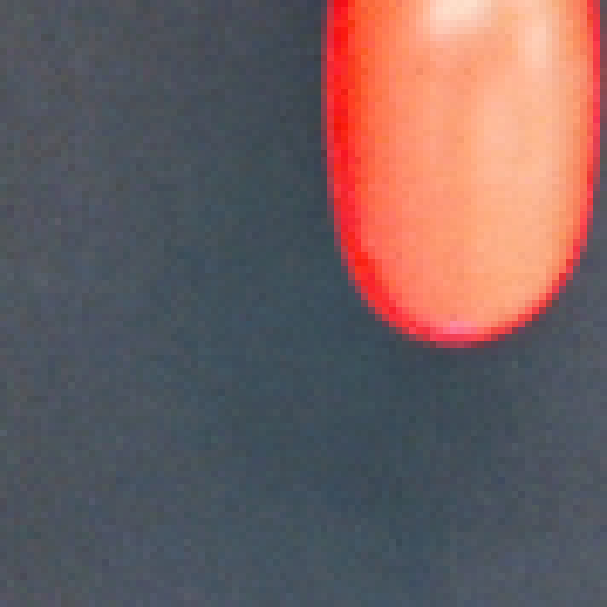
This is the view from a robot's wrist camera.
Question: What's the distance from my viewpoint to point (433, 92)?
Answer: 126 mm.

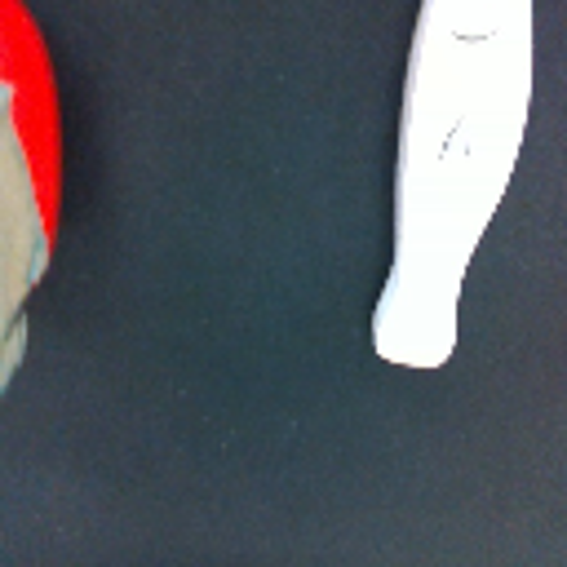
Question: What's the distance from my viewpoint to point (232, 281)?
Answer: 174 mm.

